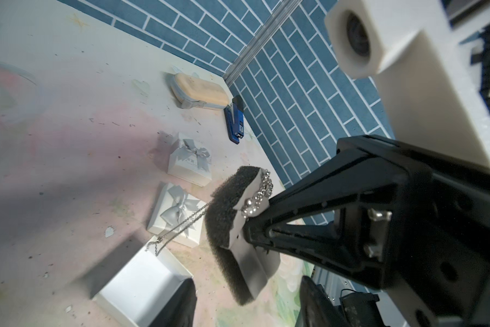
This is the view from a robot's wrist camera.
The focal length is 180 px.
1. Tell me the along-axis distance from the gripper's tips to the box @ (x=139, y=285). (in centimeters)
7.6
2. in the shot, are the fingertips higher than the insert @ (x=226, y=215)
no
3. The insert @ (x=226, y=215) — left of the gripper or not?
yes
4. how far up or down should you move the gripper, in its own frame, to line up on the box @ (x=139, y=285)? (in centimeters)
down: 11.7
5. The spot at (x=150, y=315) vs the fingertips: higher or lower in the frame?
lower
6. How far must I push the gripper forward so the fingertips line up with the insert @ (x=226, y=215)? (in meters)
0.009
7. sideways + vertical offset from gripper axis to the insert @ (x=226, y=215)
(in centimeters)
left: 1.0; up: 3.1
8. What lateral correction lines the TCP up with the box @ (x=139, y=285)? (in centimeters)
left: 12.7
